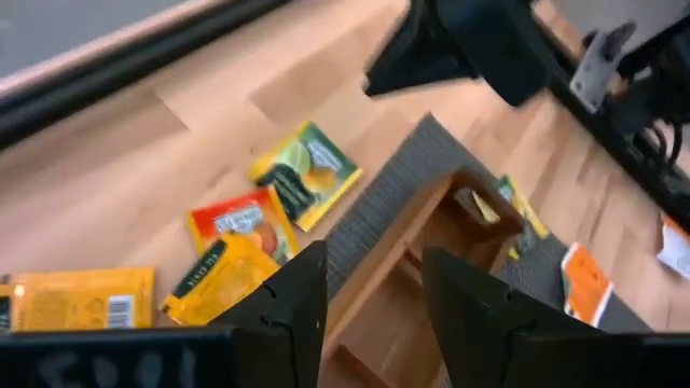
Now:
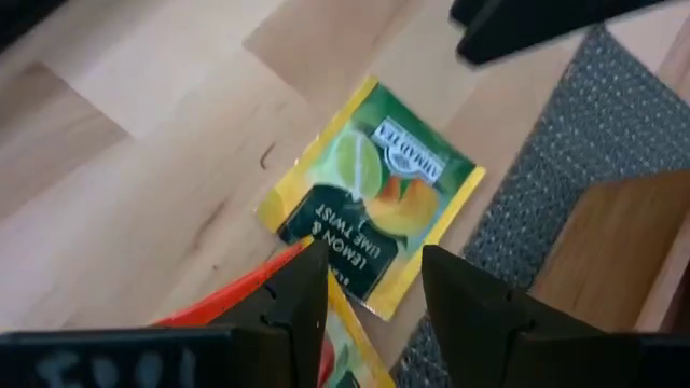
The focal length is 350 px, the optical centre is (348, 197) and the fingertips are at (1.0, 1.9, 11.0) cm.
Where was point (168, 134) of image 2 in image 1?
[206, 131]
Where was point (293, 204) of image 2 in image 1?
[264, 170]
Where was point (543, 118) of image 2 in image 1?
[397, 151]
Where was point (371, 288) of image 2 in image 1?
[299, 216]
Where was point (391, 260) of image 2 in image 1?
[311, 205]
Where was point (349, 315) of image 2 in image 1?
[287, 227]
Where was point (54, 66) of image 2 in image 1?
[158, 92]
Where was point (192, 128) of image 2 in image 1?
[217, 130]
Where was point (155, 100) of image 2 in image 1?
[202, 115]
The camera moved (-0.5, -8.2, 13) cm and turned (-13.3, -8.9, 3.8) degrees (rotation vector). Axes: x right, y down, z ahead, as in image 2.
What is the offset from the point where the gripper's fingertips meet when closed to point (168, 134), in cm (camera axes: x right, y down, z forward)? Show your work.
Match in image 1: (206, 131)
Lens distortion: small
Without the rotation = (206, 131) rotated by (13.3, 8.9, -3.8) degrees = (252, 56)
Parallax in x = 252 - 168 = 84 px
Pixels from centre = 252 - 348 = -96 px
Depth = (focal length * move right - pixels from centre * move ahead) / parallax = (350 * (-0.5) - (-96) * 13) / 84 = (-175 - (-1248)) / 84 = 1073 / 84 = 12.8 cm
Right of the camera = (x - centre x) * depth / focal length = (168 - 348) * 12.8 / 350 = -6.6 cm
Down from the camera = (y - centre y) * depth / focal length = (134 - 197) * 12.8 / 350 = -2.3 cm
Offset = (right, down, depth) - fingertips = (-6.6, -2.3, 12.8) - (1.0, 1.9, 11.0) = (-7.6, -4.2, 1.8) cm
Between the fingers? no
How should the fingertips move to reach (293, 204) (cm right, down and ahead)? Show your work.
Match in image 1: (264, 170)
Lens distortion: small
Without the rotation = (264, 170) rotated by (13.3, 8.9, -3.8) degrees = (313, 91)
Parallax in y = 91 - 204 = -113 px
Pixels from centre = 91 - 197 = -106 px
Depth = (focal length * move down - pixels from centre * move ahead) / parallax = (350 * (-8.2) - (-106) * 13) / (-113) = (-2870 - (-1378)) / (-113) = -1492 / (-113) = 13.2 cm
Right of the camera = (x - centre x) * depth / focal length = (293 - 348) * 13.2 / 350 = -2.1 cm
Down from the camera = (y - centre y) * depth / focal length = (204 - 197) * 13.2 / 350 = 0.3 cm
Offset = (right, down, depth) - fingertips = (-2.1, 0.3, 13.2) - (1.0, 1.9, 11.0) = (-3.1, -1.6, 2.2) cm
Between the fingers? no
